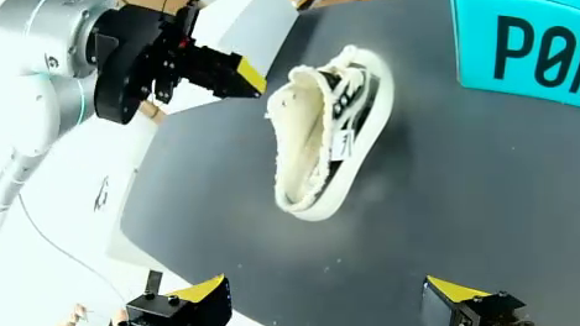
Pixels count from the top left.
The estimated width of the shoe at (330, 114) is 0.14 m.
The depth at the shoe at (330, 114) is 0.26 m.
The camera is separated from the white label at (344, 137) by 0.29 m.
